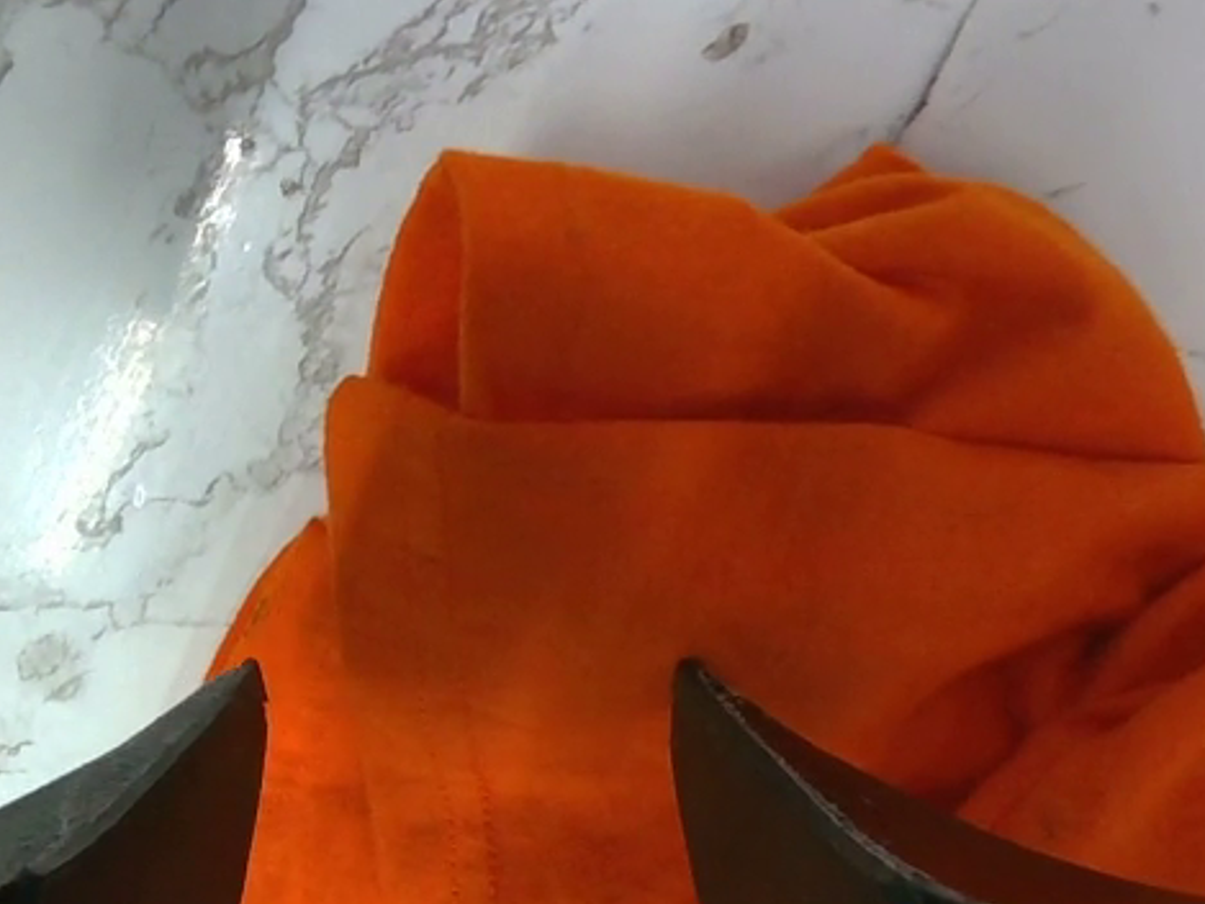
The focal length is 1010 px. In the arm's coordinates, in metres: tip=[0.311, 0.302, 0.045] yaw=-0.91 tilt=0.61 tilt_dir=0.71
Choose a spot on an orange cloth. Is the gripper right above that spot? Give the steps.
Orange cloth: pixel (856, 448)
Spot straight below the gripper: (466, 687)
Offset right in the picture ~ 0.053 m
Offset up in the picture ~ 0.037 m
Picture right, in the arm's axes = (cos(yaw), sin(yaw)) = (cos(-0.91), sin(-0.91)) = (0.614, -0.790)
Picture up, in the arm's axes = (-sin(yaw), cos(yaw)) = (0.790, 0.614)
Move = offset right * picture right + offset up * picture up = 0.053 * (0.614, -0.790) + 0.037 * (0.790, 0.614) = (0.062, -0.019) m
Goal = tip + move = (0.311, 0.302) + (0.062, -0.019) = (0.373, 0.283) m
Distance to move = sqrt(0.062**2 + (-0.019)**2) = 0.065 m
Lined up (within 0.02 m)? 0.065 >= 0.02, so no
